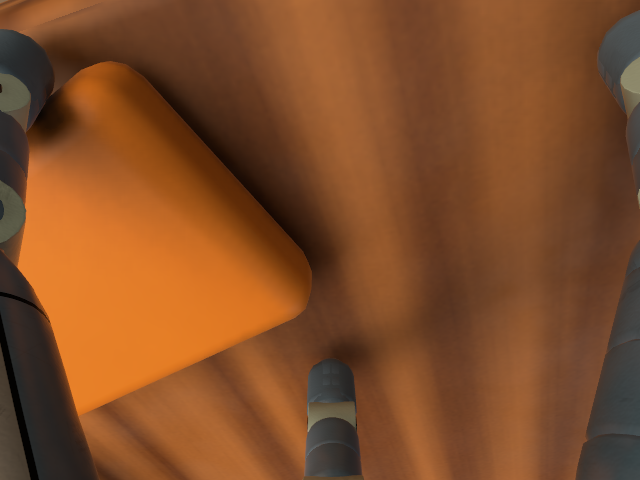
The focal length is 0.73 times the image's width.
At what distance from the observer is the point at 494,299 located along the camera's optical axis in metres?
0.177

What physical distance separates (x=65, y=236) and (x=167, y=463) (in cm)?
18.7

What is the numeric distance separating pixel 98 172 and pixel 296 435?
0.180 meters

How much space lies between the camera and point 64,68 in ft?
0.400

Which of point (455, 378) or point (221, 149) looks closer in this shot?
point (221, 149)

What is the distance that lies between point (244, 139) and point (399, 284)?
0.254ft

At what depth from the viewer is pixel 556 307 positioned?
0.180 meters

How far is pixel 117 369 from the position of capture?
158mm

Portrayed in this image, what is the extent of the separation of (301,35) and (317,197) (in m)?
0.049

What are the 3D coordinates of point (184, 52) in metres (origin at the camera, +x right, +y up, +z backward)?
(-0.034, 0.048, -0.119)

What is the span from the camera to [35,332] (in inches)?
2.40

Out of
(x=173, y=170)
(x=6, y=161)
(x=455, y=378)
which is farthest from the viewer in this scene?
(x=455, y=378)

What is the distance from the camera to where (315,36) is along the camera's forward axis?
0.384ft

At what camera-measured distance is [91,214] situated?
11.7 centimetres

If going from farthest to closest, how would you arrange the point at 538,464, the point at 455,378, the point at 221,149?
the point at 538,464
the point at 455,378
the point at 221,149

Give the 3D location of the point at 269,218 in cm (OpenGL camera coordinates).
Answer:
(-1.5, 0.7, -14.2)

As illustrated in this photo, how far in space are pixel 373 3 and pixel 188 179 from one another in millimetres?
62

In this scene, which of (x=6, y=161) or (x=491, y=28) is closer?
(x=6, y=161)

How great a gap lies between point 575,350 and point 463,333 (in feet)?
0.165

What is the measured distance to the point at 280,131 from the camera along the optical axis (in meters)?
0.133

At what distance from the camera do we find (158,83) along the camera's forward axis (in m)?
0.125

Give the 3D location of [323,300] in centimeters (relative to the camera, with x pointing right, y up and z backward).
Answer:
(0.1, -2.3, -17.7)
